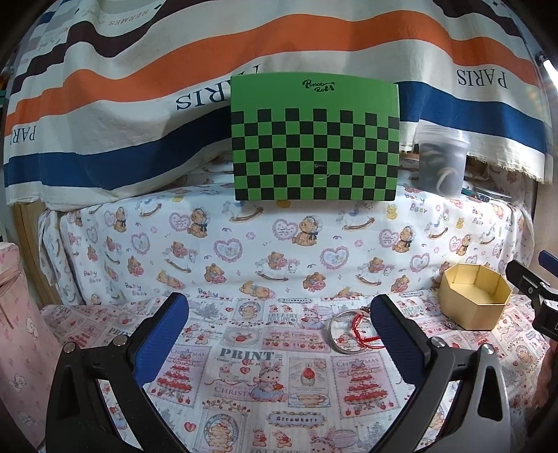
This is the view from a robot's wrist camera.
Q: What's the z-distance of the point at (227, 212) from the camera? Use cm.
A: It's roughly 24.3cm from the lens.
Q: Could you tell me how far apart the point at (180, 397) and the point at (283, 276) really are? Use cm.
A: approx 18.9cm
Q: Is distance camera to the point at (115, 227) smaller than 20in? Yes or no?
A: Yes
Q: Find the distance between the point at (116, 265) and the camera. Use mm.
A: Looks like 272mm.
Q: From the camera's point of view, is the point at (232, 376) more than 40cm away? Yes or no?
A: No
